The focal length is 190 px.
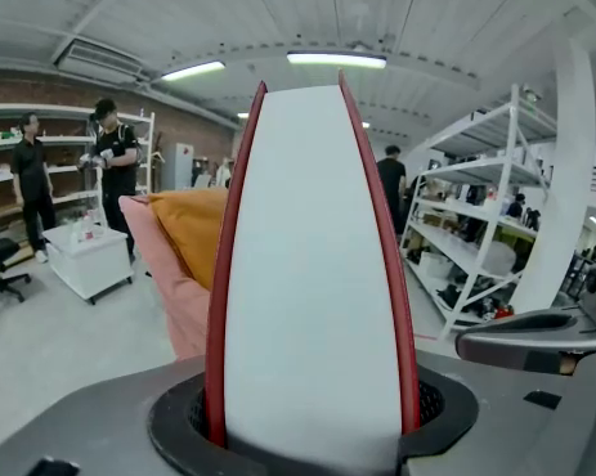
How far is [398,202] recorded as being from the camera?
2709mm

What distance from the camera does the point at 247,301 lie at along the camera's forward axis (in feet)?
0.237

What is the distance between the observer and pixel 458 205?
5.399 ft

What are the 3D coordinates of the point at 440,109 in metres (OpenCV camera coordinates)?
(2.724, -2.562, 2.885)

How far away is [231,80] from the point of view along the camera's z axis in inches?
127.43

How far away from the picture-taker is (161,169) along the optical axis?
12.331 feet

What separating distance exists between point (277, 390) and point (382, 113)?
513.2 centimetres

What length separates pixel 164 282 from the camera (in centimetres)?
46.3

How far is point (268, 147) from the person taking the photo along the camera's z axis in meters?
0.102

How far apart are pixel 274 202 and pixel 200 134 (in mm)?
5636

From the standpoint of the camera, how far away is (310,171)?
9.4 centimetres

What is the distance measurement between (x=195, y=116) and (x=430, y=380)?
5747mm

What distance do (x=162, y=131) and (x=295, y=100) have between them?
16.070ft

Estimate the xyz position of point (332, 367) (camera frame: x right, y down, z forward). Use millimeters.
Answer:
(12, 45, 59)

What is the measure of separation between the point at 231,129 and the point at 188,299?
6369 mm

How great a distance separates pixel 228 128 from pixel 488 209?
6.315 metres

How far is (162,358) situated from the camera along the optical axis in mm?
865

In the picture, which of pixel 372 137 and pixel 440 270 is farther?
pixel 372 137

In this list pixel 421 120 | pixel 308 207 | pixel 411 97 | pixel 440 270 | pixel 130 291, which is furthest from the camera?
pixel 421 120

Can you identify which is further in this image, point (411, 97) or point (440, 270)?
point (411, 97)

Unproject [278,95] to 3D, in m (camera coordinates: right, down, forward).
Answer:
(-0.014, -0.095, 0.115)

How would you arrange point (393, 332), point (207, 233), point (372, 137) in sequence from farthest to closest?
1. point (372, 137)
2. point (207, 233)
3. point (393, 332)

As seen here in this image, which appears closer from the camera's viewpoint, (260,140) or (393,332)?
(393,332)
